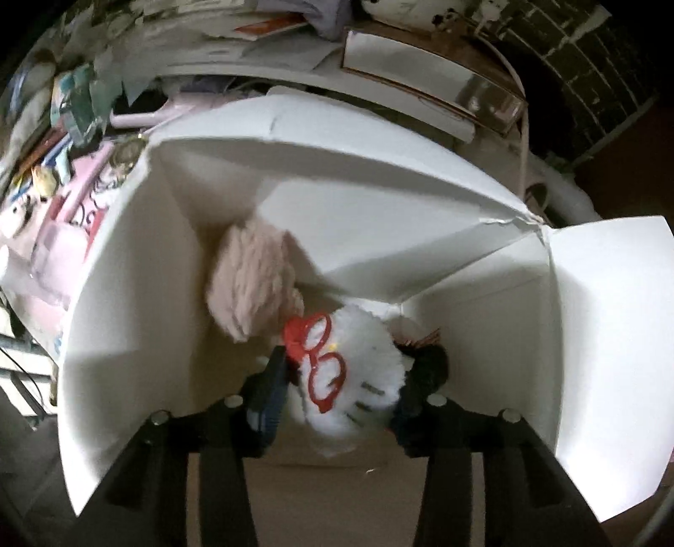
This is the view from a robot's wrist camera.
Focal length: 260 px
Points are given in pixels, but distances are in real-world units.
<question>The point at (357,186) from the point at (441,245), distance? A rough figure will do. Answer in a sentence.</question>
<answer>Going straight from the point at (357,186) to the point at (441,245) covers 0.05 m.</answer>
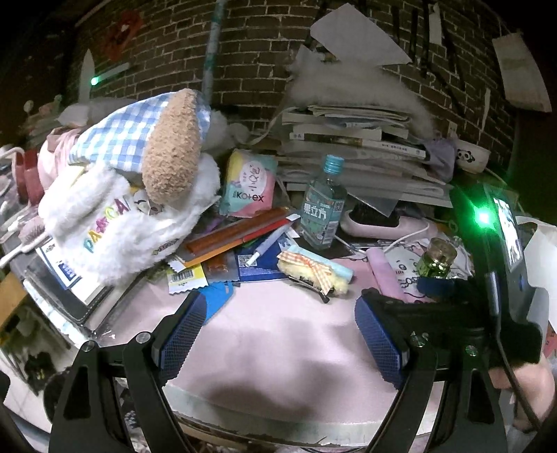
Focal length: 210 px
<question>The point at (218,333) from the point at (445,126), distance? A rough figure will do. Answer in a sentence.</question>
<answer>Going straight from the point at (218,333) to the point at (445,126) covers 0.81 m.</answer>
